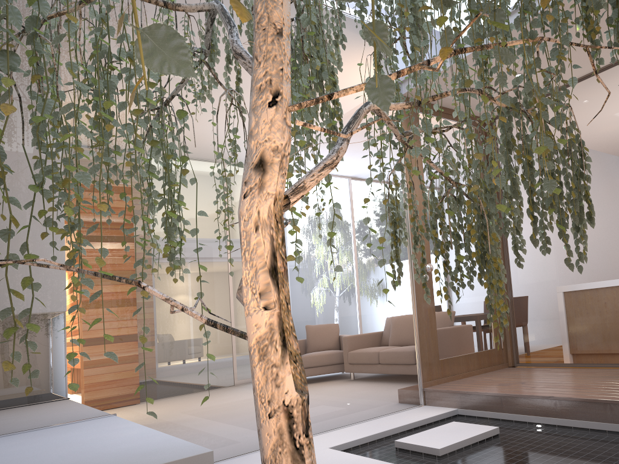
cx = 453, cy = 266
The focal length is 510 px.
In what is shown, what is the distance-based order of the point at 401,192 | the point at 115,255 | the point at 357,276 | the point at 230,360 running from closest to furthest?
1. the point at 115,255
2. the point at 230,360
3. the point at 357,276
4. the point at 401,192

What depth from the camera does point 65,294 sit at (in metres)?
2.59

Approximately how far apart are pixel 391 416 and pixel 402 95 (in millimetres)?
2748

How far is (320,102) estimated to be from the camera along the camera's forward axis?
98 cm

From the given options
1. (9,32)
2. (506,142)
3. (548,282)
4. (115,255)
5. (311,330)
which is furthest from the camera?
(548,282)

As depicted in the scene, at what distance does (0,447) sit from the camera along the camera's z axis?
6.86 feet

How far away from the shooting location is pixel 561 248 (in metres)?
4.50

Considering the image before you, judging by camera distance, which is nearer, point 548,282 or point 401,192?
point 401,192

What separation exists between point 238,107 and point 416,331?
8.47ft

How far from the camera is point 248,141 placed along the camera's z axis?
0.96 m

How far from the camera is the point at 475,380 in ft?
13.8

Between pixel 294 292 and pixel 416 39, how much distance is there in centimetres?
264

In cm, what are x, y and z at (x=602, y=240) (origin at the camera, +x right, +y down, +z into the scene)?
(124, -22, 421)

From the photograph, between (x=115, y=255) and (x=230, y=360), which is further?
(x=230, y=360)

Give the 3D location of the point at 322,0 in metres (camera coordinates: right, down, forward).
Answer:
(-0.51, -1.00, 1.90)

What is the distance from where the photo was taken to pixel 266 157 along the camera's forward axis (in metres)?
0.94

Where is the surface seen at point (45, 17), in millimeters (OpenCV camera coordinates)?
(-1000, -605, 1234)

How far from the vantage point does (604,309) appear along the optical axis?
165 inches

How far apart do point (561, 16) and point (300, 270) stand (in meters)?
2.50

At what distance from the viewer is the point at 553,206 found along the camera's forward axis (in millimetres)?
1333

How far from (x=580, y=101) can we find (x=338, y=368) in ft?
9.60

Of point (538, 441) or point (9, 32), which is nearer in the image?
point (9, 32)

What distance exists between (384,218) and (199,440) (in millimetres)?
2092
